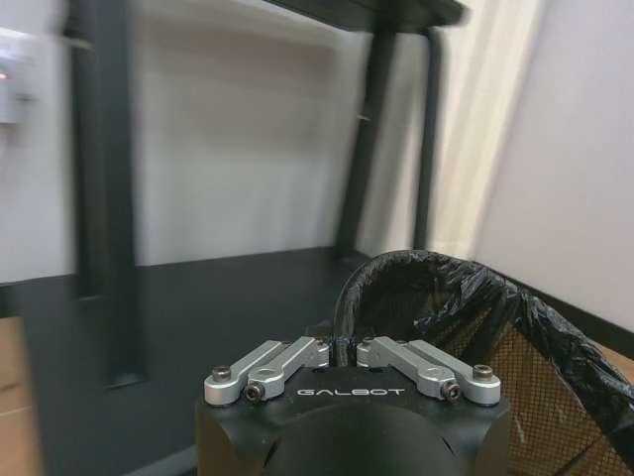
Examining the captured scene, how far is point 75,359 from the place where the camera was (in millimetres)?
447

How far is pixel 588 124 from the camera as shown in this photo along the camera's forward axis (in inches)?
35.83

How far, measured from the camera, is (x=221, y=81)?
0.70 m

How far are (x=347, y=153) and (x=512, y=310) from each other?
695 mm

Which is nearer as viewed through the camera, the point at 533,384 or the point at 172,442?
the point at 533,384

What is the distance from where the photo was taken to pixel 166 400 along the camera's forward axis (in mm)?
413

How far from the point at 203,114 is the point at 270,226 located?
283 millimetres

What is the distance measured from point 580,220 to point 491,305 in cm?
82.9

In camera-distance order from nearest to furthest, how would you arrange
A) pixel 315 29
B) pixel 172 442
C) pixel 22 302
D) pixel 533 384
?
pixel 533 384 < pixel 172 442 < pixel 22 302 < pixel 315 29

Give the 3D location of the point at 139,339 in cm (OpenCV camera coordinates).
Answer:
(-19.7, 10.4, 42.5)

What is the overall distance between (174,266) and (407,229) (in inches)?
20.27

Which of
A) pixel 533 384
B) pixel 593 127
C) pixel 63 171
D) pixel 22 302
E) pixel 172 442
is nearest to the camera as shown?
pixel 533 384

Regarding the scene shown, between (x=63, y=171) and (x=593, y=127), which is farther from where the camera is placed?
(x=593, y=127)

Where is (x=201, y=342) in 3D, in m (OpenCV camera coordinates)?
(-0.157, 0.131, 0.521)

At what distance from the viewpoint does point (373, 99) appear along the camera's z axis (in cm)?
76.9

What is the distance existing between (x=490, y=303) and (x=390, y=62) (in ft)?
1.98

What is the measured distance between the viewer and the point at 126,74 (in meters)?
0.37

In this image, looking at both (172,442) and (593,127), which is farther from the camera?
(593,127)

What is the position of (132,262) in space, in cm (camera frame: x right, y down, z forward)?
(-19.6, 1.8, 40.7)

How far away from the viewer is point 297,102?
0.81 metres

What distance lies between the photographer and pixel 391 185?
0.88 m

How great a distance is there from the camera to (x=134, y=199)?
396 mm

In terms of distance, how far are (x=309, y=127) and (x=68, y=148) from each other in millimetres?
480
